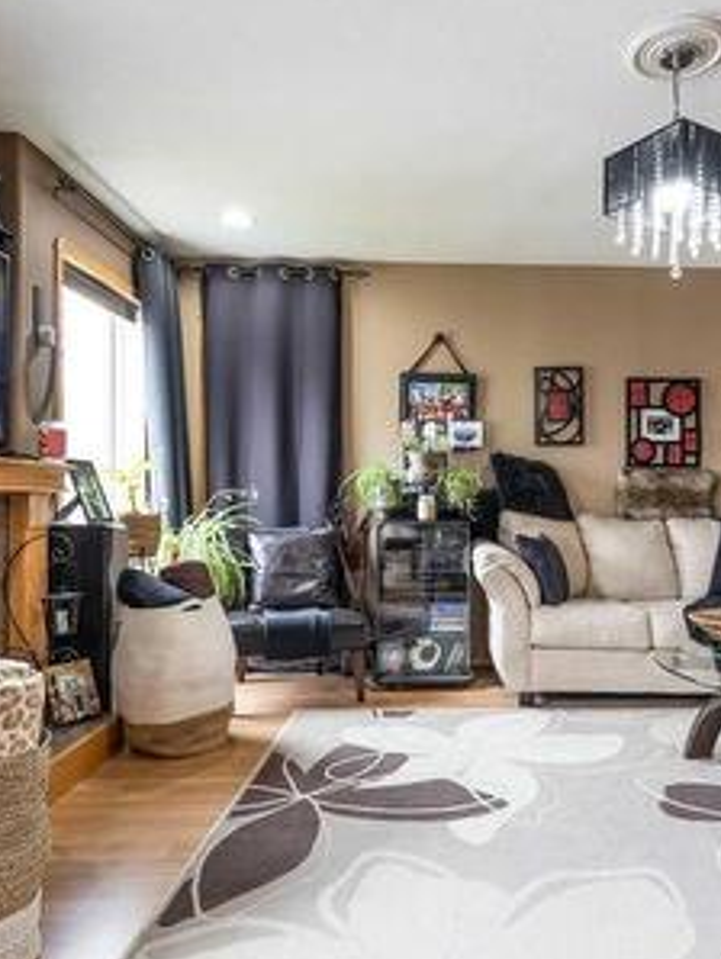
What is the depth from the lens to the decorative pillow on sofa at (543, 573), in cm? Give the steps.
Opposite edges: (525, 534), (559, 605)
True span across the line of sight ≈ 40.1 cm
Span in the image = √((559 - 525)² + (605 - 534)²) = 79 px
Focal length ≈ 760 px
Distance = focal length × true span / span in the image = 760 × 40.1 / 79 = 385.8 cm
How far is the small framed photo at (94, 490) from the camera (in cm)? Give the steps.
Opposite edges: (73, 458), (97, 523)
True span across the line of sight ≈ 29.7 cm
Span in the image = √((97 - 73)² + (523 - 458)²) = 69 px
Distance = focal length × true span / span in the image = 760 × 29.7 / 69 = 327.1 cm
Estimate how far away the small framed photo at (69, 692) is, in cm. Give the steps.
Opposite edges: (72, 659), (72, 725)
True span across the line of sight ≈ 24.6 cm
Span in the image = 725 - 659 = 66 px
Distance = focal length × true span / span in the image = 760 × 24.6 / 66 = 283.3 cm
